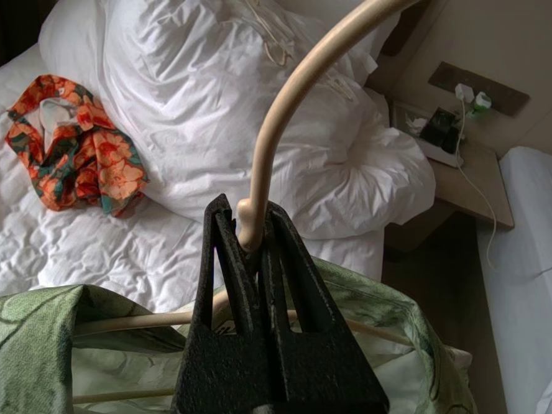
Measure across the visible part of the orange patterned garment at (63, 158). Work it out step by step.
Real span ≈ 22.5 cm
Edge pixels: (33, 183), (110, 120)
Span in the image = √((110 − 33)² + (183 − 120)²) = 99 px
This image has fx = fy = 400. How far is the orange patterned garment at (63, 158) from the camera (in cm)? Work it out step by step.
Depth = focal length × real span / span in the image = 400 × 22.5 / 99 = 90.9 cm
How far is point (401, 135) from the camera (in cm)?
110.2
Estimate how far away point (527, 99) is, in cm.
141.7
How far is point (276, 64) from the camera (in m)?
0.861
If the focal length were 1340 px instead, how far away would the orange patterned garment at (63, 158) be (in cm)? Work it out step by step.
Depth = focal length × real span / span in the image = 1340 × 22.5 / 99 = 304.5 cm
